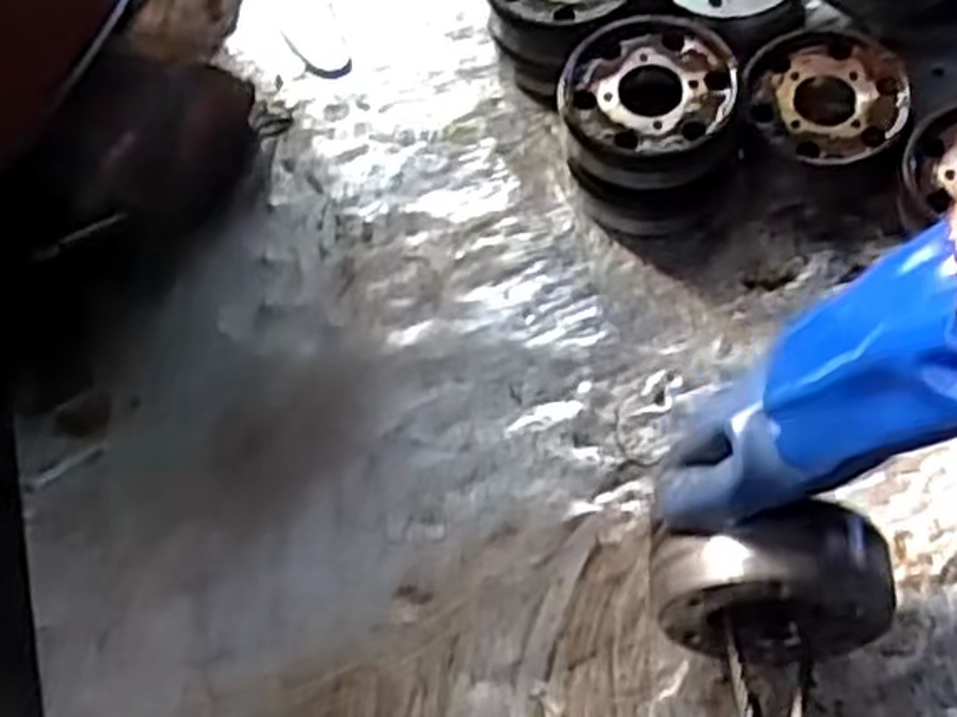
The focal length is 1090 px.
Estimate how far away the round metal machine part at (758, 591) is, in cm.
56.4
